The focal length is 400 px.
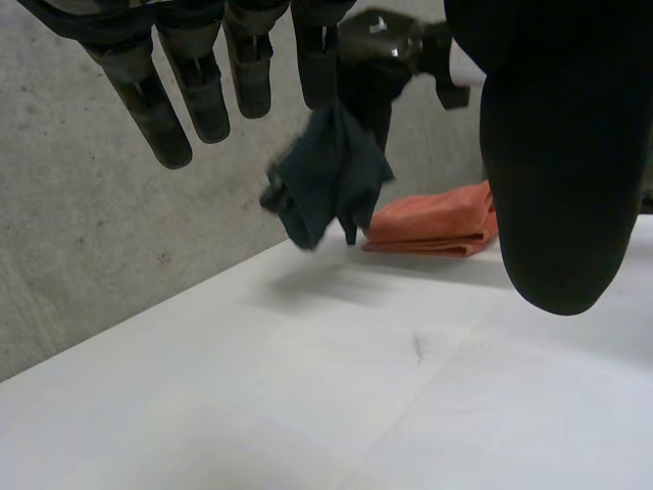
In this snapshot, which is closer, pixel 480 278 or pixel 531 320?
pixel 531 320

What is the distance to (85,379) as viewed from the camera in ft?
1.676

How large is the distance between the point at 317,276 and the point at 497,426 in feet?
1.309

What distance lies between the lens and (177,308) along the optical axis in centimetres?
67.4

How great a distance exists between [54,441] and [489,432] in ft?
1.354

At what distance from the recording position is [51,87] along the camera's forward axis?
23.35 inches

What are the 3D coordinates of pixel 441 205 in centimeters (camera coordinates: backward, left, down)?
(-61.9, -17.6, -6.6)

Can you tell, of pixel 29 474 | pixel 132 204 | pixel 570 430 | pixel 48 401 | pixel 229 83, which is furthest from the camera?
pixel 229 83

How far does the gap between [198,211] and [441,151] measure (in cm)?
93.4

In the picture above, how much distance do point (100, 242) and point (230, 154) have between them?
298mm

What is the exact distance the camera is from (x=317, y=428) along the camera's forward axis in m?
0.331

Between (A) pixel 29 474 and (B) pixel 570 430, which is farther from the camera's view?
(A) pixel 29 474

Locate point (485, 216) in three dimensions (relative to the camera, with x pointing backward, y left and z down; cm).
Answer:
(-57.9, -22.8, -4.6)

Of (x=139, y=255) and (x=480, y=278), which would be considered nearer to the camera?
(x=480, y=278)

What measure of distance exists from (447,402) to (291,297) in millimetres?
318

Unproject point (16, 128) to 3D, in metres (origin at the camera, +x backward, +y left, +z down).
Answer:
(-0.567, 0.444, -0.172)

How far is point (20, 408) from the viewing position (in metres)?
0.481

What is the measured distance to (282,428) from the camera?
0.341 metres

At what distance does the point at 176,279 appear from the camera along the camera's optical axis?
749 millimetres

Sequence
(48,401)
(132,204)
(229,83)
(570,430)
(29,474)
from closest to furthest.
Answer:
(570,430) → (29,474) → (48,401) → (132,204) → (229,83)

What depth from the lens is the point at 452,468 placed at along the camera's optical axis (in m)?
0.267

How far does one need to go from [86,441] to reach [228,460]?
0.171 metres

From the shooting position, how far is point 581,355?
0.337 metres
